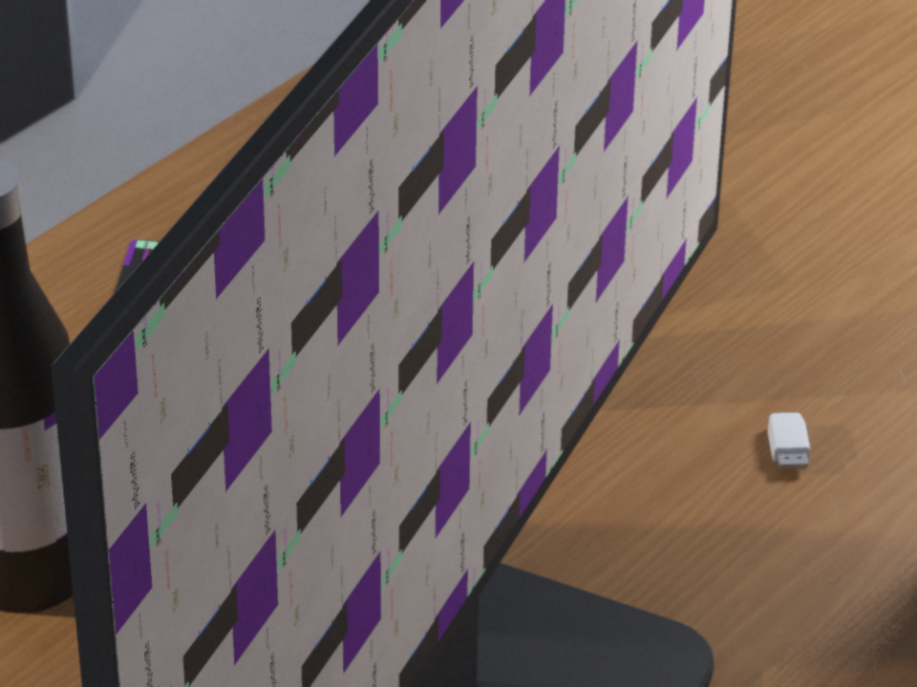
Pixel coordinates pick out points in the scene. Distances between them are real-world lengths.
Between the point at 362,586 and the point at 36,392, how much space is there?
24.8 cm

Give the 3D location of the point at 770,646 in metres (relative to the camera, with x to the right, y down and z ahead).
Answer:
(0.144, 0.140, 1.431)

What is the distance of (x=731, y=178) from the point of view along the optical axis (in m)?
1.703

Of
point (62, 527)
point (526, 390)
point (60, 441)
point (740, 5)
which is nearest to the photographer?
point (60, 441)

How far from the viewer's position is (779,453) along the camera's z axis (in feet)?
4.991

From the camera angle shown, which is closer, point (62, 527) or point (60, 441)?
point (60, 441)

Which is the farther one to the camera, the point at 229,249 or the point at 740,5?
the point at 740,5

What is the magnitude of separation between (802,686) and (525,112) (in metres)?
0.354

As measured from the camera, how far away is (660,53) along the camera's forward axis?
4.389 ft

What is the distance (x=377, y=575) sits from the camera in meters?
1.188

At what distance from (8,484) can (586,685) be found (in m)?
0.275

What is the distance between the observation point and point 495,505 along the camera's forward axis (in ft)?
4.275

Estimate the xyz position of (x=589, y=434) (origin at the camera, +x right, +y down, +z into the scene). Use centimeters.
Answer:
(6.5, 4.5, 154.1)

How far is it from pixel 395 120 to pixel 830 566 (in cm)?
48.6

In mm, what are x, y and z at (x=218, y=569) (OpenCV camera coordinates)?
(-80, 75, 1034)

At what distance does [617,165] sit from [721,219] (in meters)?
0.357

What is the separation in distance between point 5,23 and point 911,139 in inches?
53.00

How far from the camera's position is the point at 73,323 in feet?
5.254

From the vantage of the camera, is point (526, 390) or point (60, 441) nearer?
point (60, 441)

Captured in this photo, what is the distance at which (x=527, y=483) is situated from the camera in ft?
4.390

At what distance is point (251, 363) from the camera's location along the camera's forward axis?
100.9 centimetres

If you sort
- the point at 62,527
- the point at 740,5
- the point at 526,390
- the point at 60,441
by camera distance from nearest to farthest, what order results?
the point at 60,441 < the point at 526,390 < the point at 62,527 < the point at 740,5

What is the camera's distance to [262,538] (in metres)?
1.063
